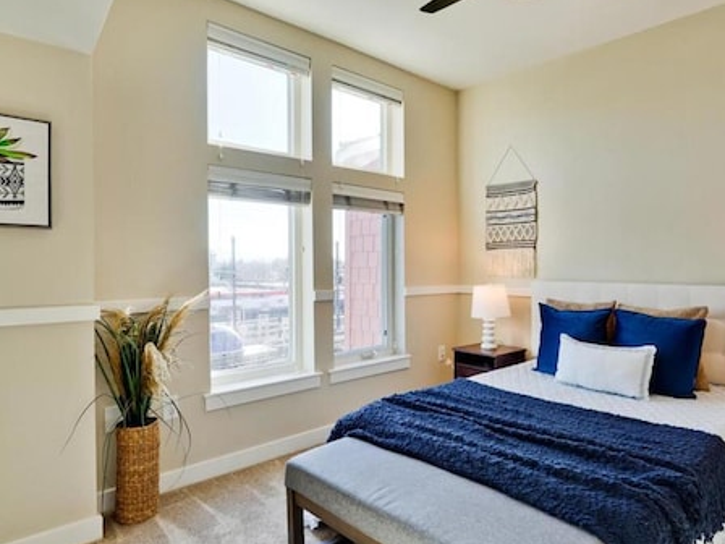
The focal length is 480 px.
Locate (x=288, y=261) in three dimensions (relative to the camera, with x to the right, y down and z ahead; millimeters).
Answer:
(-506, -74, 3518)

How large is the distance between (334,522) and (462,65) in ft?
11.3

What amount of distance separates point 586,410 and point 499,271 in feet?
6.19

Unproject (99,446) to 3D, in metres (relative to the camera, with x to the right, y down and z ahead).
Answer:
(-1.36, 0.91, 2.69)

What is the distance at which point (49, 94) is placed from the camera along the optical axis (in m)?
2.39

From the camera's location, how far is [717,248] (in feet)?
9.30

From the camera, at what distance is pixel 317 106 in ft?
11.5

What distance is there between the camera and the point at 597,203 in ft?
11.3

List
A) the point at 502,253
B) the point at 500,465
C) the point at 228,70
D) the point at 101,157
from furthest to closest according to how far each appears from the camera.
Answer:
the point at 502,253, the point at 228,70, the point at 101,157, the point at 500,465

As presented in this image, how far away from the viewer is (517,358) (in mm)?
3799

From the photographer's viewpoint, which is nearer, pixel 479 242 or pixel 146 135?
pixel 146 135

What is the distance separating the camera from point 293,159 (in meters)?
3.41

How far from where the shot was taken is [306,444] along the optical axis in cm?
349

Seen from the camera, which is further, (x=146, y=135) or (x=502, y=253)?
(x=502, y=253)

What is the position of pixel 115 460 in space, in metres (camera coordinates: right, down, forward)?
(-1.28, 0.99, 2.69)

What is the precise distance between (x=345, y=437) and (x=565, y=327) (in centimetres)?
167

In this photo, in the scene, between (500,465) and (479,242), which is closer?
(500,465)

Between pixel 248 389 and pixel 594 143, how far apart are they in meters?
3.02

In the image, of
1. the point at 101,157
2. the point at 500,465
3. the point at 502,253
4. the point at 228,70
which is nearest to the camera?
the point at 500,465

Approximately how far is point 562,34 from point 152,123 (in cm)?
274

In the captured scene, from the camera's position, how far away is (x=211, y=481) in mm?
3002

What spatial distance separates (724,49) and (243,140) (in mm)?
3110

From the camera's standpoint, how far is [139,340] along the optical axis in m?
2.65
